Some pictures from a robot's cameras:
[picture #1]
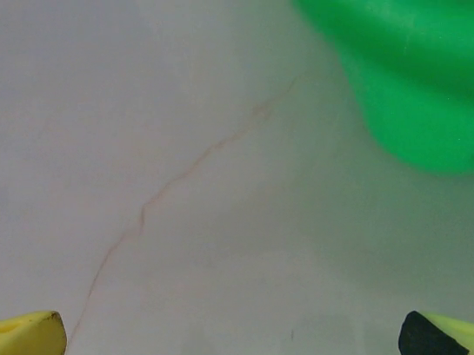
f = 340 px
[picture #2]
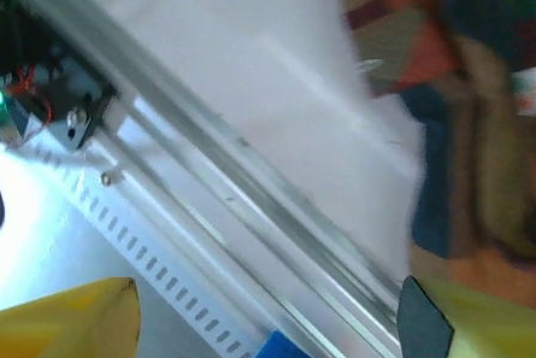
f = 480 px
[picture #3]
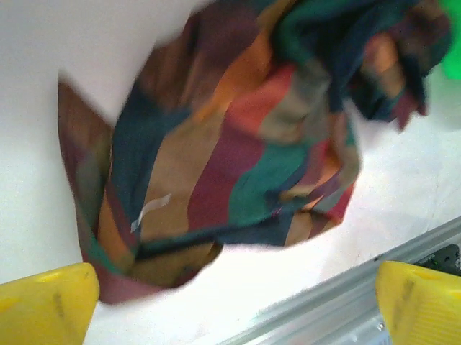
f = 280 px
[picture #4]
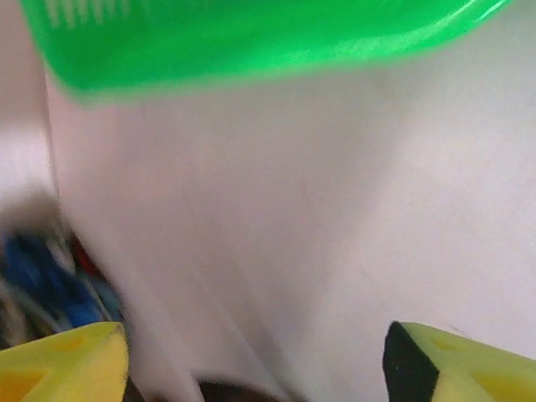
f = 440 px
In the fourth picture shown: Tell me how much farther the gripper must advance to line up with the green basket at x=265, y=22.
Only counting the approach direction, the green basket at x=265, y=22 is forward of the fingertip plane by 0.249 meters.

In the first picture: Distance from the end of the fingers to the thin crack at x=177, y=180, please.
Straight-line range from the fingertips to the thin crack at x=177, y=180: 0.092 meters.

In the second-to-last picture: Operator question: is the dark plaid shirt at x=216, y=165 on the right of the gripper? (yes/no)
no

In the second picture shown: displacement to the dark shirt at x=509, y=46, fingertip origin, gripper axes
For the jaws to reach the dark shirt at x=509, y=46, they need to travel 0.092 meters right, 0.020 meters up and 0.109 meters forward.

